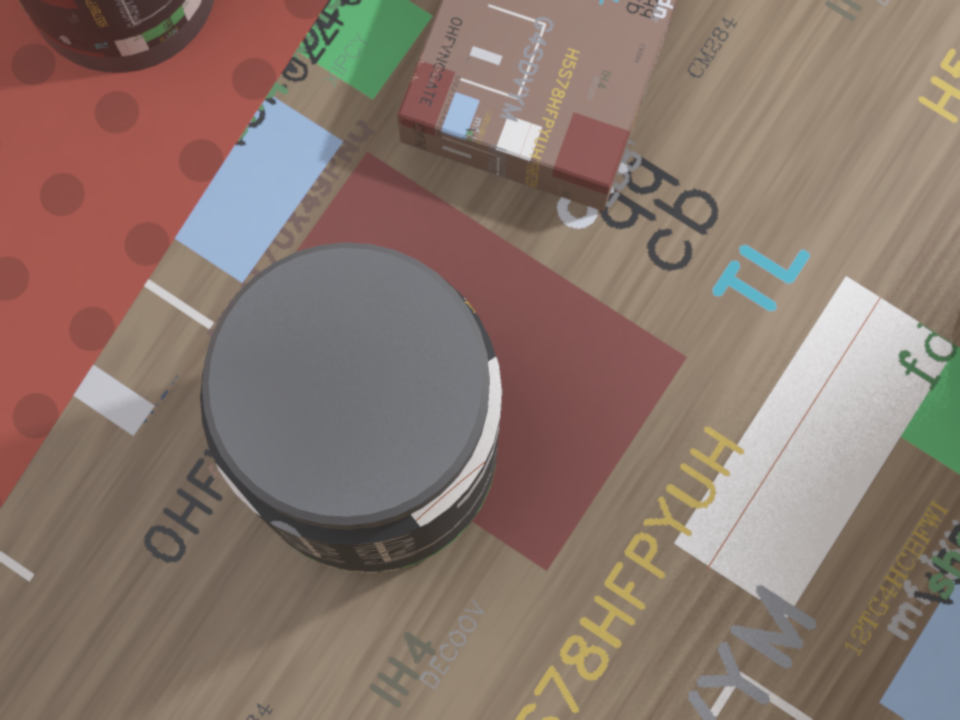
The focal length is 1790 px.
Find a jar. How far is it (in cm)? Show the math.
Location: (354, 405)
Opposite edges: (252, 509), (464, 298)
Span in the image = √((464 − 252)² + (509 − 298)²) = 299 px
True span ≈ 8.0 cm
Depth = focal length × true span / span in the image = 1790 × 8.0 / 299 = 47.9 cm
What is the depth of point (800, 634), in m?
0.568
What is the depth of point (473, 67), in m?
0.575
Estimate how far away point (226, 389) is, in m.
0.464
